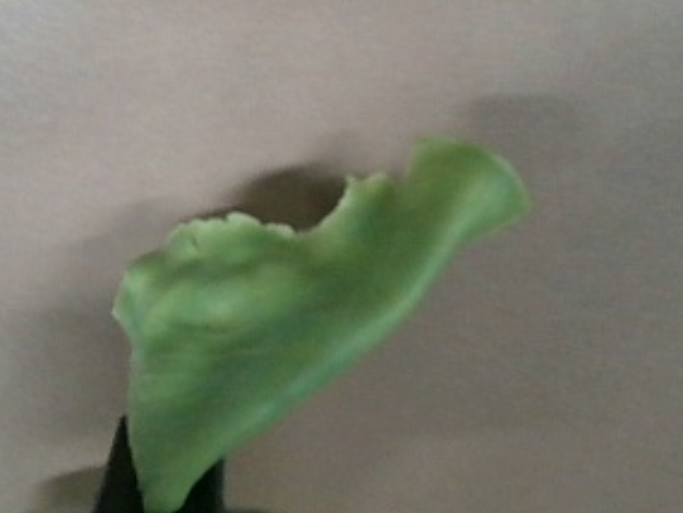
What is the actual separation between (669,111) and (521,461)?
0.07 m

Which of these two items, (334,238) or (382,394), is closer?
(334,238)

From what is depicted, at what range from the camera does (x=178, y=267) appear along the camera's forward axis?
14.1cm

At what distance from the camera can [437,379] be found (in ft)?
0.61

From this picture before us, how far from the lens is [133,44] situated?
157 mm

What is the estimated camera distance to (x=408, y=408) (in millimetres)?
187

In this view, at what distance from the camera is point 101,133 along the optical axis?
0.16m

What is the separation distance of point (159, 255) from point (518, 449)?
0.283 feet

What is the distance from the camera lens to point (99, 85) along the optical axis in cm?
15.9

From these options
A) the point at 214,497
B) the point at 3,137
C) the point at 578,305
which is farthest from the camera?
the point at 578,305

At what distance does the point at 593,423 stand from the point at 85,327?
100 millimetres

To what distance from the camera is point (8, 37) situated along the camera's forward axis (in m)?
0.15

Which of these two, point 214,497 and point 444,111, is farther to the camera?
point 444,111

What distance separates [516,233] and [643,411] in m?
0.04

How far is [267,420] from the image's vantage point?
0.462ft

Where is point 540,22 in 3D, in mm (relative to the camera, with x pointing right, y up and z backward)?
(35, 41, -164)

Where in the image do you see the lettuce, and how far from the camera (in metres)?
[293, 310], 0.138 metres

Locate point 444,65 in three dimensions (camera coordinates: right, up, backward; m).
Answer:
(0.018, 0.034, -0.165)
